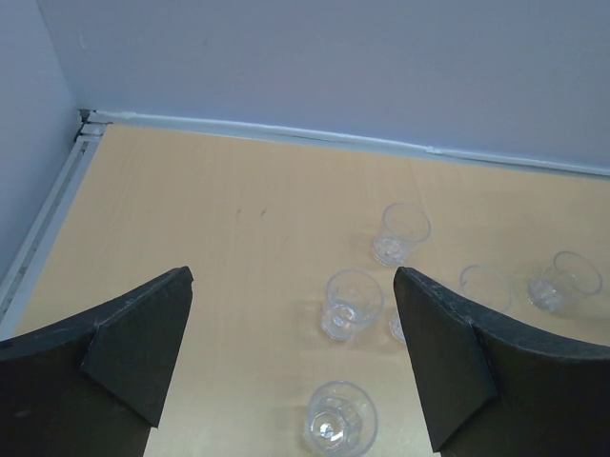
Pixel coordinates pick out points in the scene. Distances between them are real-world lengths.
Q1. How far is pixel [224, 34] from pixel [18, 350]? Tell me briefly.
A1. I'd say 55.1 centimetres.

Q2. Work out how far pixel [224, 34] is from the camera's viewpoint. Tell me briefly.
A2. The depth is 52.5 centimetres.

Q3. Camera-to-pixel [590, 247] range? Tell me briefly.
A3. Roughly 60.3 centimetres.

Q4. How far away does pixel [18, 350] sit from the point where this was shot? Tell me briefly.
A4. Around 7.0 centimetres.

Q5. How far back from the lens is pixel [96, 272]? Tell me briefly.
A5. I'd estimate 43.4 centimetres.

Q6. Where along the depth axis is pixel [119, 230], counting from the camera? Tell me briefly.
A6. Its depth is about 47.3 centimetres.

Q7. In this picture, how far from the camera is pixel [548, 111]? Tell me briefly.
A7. It's roughly 64.2 centimetres from the lens.

